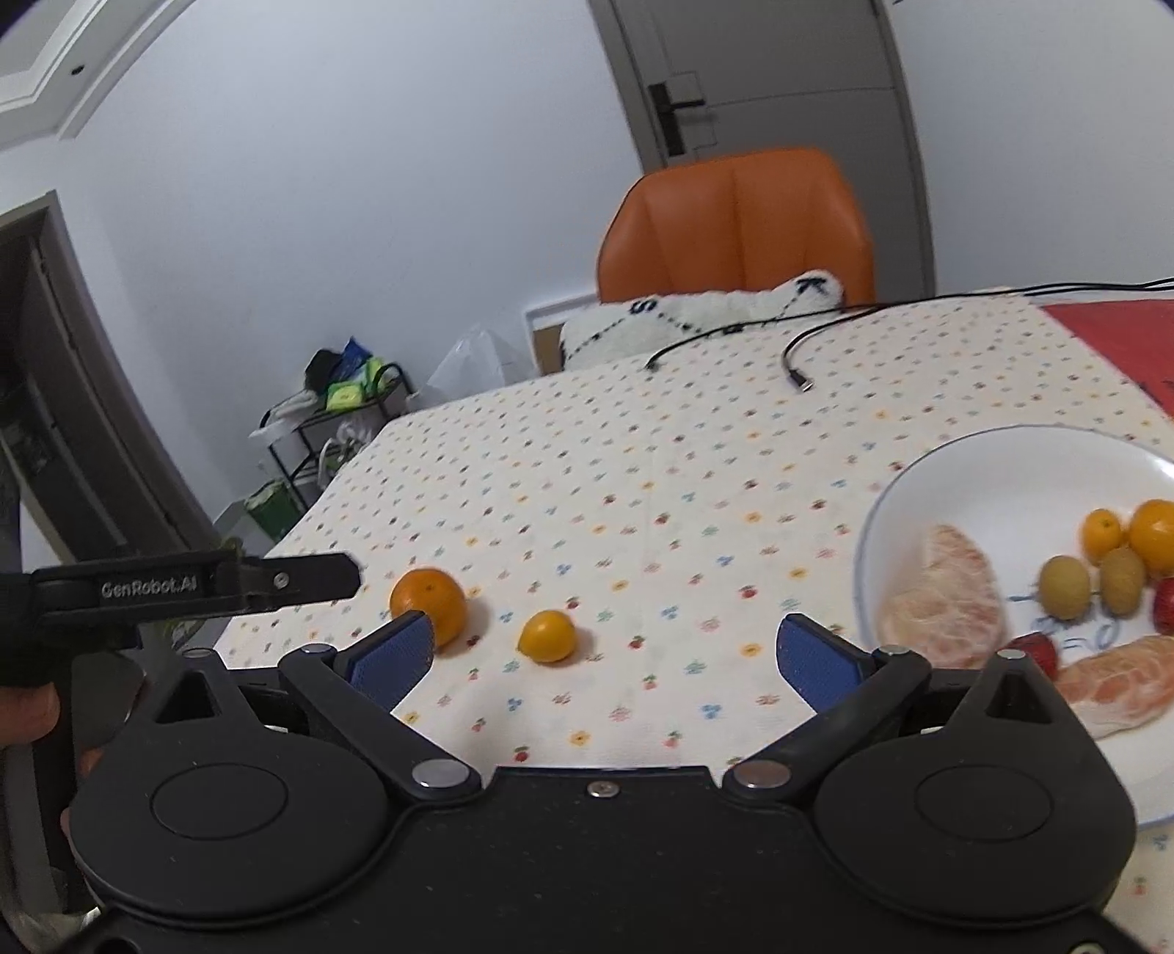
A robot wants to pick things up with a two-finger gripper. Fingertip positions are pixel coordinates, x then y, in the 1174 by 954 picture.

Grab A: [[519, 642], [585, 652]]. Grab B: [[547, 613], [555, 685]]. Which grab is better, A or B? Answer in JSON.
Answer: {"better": "B", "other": "blocked"}

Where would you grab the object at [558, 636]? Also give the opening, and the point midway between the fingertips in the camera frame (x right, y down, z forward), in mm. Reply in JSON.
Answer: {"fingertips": [[508, 629], [607, 656]], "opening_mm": 58, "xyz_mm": [-23, 74, 249]}

